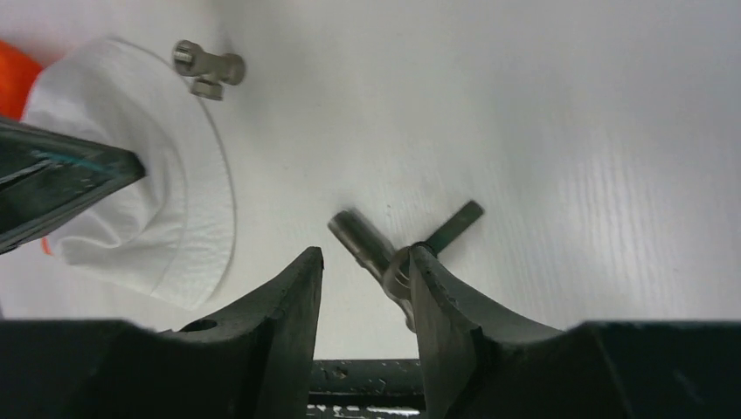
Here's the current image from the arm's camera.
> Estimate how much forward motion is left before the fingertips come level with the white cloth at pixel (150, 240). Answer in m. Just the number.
0.117
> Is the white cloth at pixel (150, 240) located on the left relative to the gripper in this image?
Yes.
